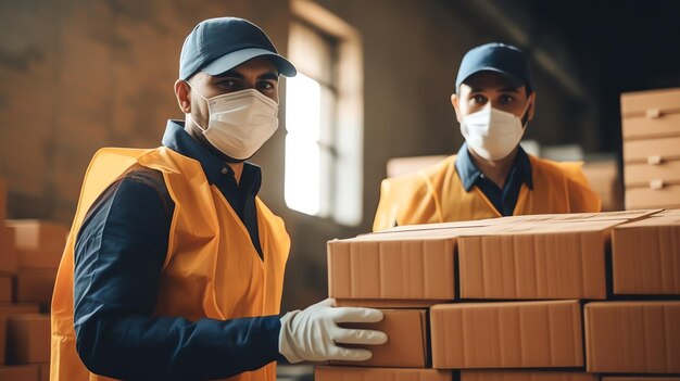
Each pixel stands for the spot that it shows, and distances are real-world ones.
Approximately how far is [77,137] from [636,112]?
3.09 m

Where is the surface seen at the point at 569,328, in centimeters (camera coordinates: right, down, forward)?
(41, 24, 149)

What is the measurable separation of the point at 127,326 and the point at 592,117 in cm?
1318

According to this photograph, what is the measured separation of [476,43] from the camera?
11.3m

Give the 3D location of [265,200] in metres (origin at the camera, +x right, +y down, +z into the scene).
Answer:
(-0.62, 0.08, 6.98)

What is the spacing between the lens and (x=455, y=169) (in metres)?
3.25

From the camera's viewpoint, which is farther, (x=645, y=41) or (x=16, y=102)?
(x=645, y=41)

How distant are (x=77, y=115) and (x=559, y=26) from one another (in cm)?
918

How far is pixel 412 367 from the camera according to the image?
62.6 inches

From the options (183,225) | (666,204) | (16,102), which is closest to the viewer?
(183,225)

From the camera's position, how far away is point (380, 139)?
355 inches

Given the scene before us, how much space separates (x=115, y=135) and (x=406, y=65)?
204 inches

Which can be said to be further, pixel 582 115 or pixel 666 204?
pixel 582 115

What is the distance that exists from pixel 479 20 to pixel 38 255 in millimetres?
8393

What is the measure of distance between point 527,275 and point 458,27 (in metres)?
9.81

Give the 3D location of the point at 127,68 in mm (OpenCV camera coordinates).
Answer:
(-1358, -778, 5371)

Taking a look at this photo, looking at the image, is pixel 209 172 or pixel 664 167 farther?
pixel 664 167

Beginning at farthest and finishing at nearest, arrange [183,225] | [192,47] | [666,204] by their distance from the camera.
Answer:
[666,204]
[192,47]
[183,225]

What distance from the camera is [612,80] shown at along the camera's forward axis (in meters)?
13.7

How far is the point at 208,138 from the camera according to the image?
2365mm

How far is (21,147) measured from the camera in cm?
447

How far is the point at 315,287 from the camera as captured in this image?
25.5 ft

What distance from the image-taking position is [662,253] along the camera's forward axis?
58.2 inches
